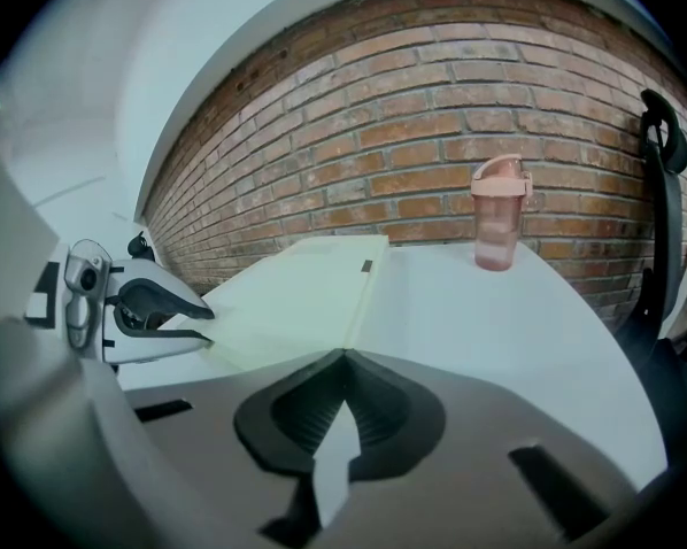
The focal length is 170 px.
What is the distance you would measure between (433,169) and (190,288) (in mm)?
454

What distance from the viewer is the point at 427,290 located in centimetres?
25.7

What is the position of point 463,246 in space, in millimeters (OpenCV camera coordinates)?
(273, -61, 343)

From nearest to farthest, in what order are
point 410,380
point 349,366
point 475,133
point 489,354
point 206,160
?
point 410,380 → point 349,366 → point 489,354 → point 475,133 → point 206,160

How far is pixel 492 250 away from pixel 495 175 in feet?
0.396

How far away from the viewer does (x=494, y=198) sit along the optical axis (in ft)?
0.617

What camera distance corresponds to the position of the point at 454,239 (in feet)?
1.192

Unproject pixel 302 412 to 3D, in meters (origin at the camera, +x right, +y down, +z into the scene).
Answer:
(-0.019, 0.064, 0.068)

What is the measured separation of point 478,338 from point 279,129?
626 mm

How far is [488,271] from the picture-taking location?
0.243m

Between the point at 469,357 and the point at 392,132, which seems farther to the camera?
the point at 392,132

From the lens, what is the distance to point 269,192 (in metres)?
0.497

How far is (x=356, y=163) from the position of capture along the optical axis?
36.5cm

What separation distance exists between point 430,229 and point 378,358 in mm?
372

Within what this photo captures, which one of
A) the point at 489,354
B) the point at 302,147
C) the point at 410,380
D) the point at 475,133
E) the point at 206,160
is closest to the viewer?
the point at 410,380

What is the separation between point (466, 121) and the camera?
229 millimetres

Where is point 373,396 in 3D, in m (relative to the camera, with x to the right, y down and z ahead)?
(0.015, 0.061, 0.076)

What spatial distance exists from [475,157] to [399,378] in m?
0.425

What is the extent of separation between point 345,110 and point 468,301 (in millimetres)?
465

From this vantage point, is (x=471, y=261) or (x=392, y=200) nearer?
(x=471, y=261)

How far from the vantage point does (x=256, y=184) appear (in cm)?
50.0

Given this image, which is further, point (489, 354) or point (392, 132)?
point (392, 132)

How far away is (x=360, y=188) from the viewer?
39.4cm
